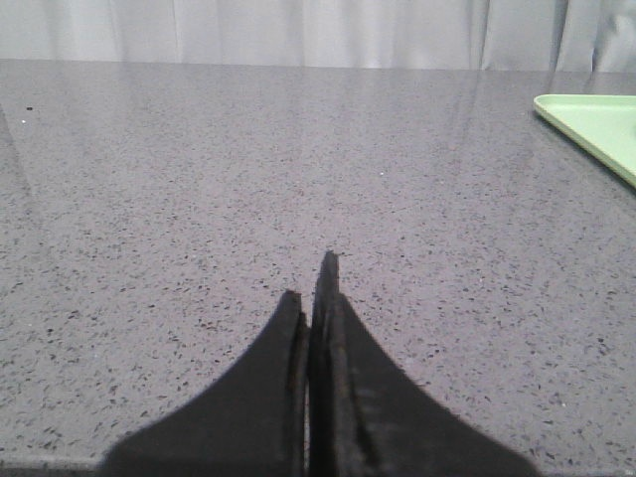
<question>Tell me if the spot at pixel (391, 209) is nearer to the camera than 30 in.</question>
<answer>Yes.</answer>
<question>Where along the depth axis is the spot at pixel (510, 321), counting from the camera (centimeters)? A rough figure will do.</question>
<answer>22 cm or so.</answer>
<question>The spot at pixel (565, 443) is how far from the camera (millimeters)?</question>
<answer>I'd estimate 167 mm.</answer>
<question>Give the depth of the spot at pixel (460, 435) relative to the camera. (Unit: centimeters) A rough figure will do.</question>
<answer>Roughly 6 cm.</answer>
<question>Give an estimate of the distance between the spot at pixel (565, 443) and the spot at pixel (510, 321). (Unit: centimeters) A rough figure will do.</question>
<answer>6 cm</answer>
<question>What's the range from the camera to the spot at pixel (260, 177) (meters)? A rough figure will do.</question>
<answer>Estimated at 0.36 m.</answer>
